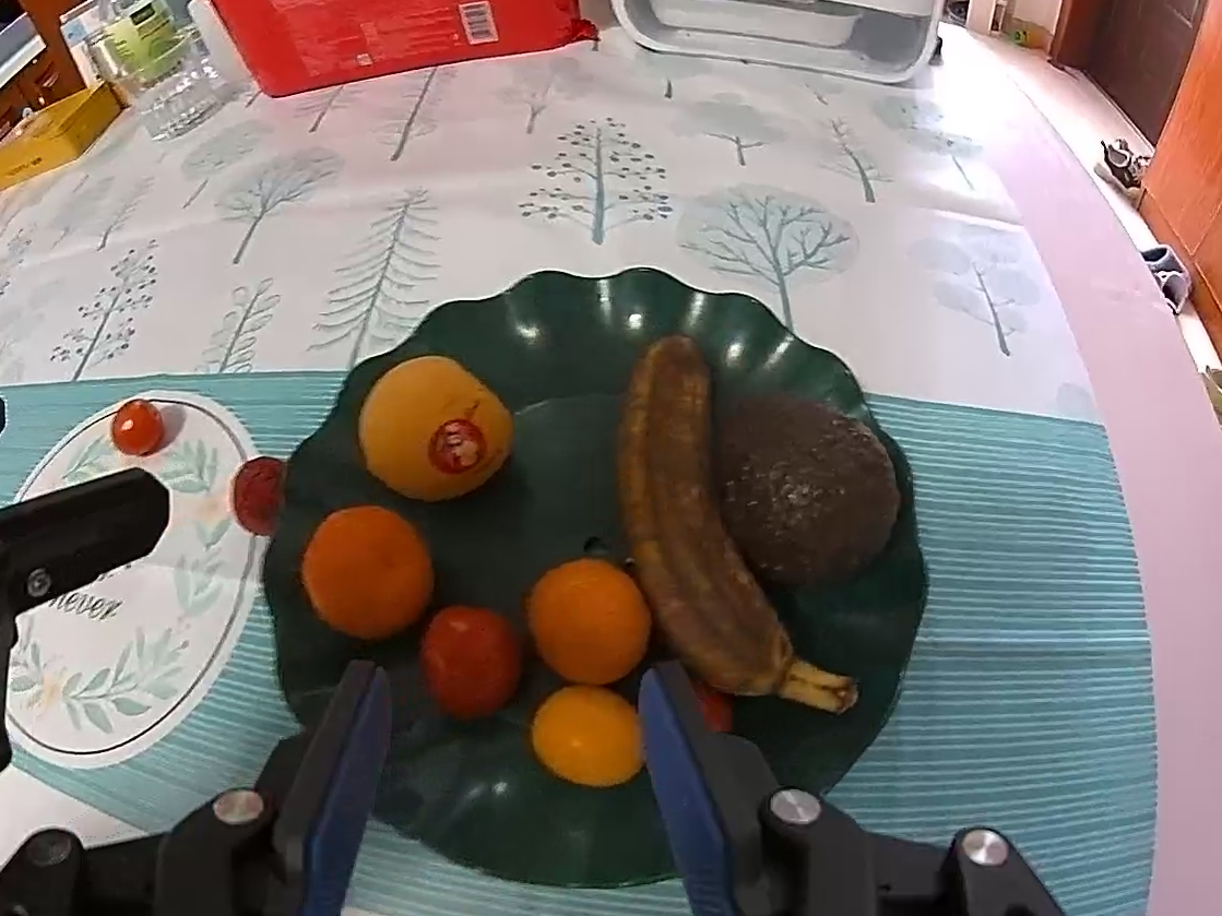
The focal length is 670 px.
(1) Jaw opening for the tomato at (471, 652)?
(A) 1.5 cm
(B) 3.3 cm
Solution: B
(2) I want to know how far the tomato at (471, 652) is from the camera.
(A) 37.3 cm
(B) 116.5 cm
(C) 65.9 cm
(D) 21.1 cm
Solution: D
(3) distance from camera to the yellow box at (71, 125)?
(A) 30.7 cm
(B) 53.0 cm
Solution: B
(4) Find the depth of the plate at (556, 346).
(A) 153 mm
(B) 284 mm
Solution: B
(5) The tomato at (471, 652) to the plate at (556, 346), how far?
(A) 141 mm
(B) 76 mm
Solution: A
